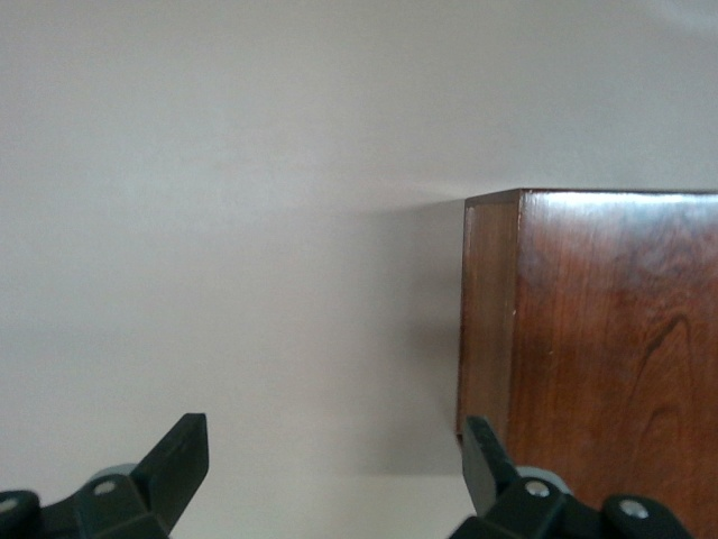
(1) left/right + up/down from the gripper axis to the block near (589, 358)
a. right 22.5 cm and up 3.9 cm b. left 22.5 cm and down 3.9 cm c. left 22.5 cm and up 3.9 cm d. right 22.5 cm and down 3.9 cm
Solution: d.
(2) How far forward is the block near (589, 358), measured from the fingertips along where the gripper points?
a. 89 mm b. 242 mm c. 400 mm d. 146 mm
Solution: b.
